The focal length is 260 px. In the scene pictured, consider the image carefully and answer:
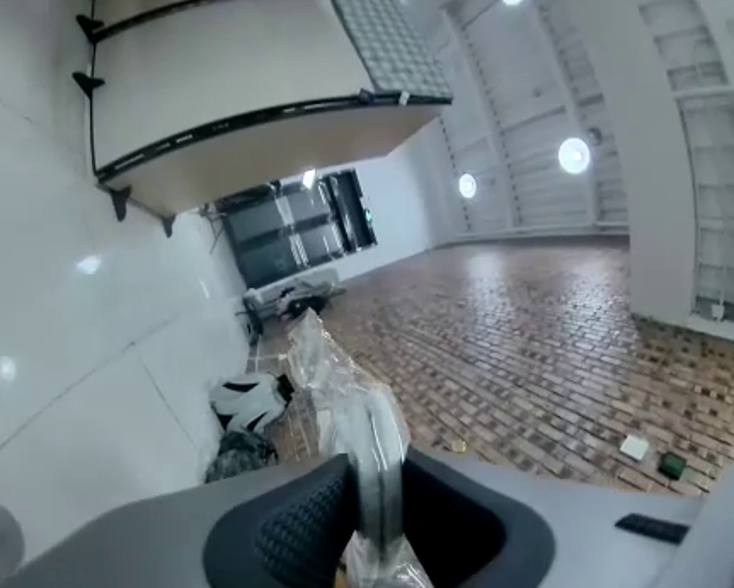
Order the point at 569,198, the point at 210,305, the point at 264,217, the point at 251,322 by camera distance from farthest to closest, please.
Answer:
the point at 264,217 → the point at 569,198 → the point at 251,322 → the point at 210,305

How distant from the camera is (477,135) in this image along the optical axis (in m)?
5.039

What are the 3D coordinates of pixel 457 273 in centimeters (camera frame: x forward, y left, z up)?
(343.3, -124.0, 29.7)

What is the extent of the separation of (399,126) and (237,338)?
2.467 metres

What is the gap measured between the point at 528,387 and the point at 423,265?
3746mm

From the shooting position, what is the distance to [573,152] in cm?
280.4

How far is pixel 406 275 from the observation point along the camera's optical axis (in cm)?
423.1

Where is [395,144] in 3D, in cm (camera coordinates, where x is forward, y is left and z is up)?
(176.0, -20.5, 110.1)

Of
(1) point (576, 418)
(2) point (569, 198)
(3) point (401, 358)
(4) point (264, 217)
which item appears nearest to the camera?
(1) point (576, 418)

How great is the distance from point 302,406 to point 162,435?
2.937 feet

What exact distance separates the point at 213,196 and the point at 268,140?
67.4 centimetres

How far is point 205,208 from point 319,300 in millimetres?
1864

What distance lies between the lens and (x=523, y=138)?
4.200 m

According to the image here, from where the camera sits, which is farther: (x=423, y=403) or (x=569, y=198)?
(x=569, y=198)

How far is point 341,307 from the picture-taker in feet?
11.478

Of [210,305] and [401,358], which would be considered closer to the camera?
[401,358]

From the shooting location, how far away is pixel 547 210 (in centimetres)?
439.8

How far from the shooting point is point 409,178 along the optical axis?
19.355 feet

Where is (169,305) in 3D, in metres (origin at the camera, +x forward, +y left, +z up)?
(1.191, 1.063, -0.041)

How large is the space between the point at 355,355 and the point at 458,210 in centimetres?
582.3

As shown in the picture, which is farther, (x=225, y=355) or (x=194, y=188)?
(x=225, y=355)

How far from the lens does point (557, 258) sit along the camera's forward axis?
2.764 m

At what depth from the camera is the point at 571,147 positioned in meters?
2.794
